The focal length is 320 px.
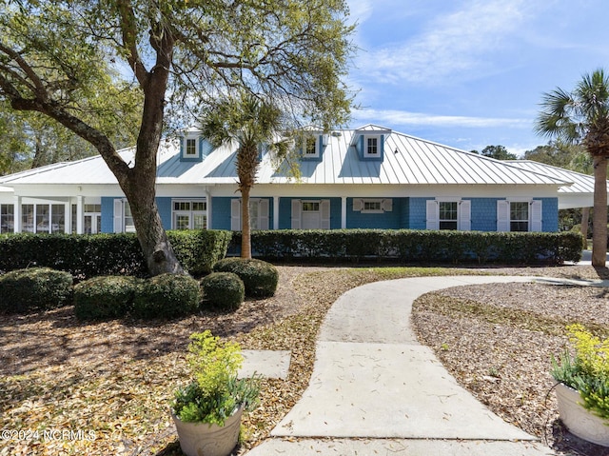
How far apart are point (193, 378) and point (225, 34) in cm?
608

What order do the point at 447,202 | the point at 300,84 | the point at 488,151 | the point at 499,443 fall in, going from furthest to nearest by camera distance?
the point at 488,151, the point at 447,202, the point at 300,84, the point at 499,443

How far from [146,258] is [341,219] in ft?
34.2

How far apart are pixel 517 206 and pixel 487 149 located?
3958cm

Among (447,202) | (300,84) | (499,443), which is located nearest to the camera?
(499,443)

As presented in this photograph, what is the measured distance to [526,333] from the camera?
5.14m

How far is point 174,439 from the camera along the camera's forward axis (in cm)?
259

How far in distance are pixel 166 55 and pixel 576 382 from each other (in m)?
8.55

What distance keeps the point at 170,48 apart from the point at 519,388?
8619 millimetres

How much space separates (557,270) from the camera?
38.4 ft

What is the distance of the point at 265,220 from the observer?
16.5 m

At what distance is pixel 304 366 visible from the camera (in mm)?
3943

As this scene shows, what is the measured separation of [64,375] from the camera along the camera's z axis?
3.67 metres

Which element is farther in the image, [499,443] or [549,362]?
[549,362]

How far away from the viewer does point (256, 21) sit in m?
6.27

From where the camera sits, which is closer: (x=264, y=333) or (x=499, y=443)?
(x=499, y=443)

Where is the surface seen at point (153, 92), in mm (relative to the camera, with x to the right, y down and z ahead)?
(-3513, -3147, 7383)

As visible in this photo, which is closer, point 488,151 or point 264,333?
point 264,333

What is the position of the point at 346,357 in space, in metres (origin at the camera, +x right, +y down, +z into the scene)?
(0.56, 1.72, 4.21)

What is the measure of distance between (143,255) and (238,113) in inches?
174

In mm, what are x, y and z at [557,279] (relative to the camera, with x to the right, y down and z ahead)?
(8045, 1636, 10094)

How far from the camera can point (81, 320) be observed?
5586 millimetres

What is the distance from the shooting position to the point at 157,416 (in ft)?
9.44
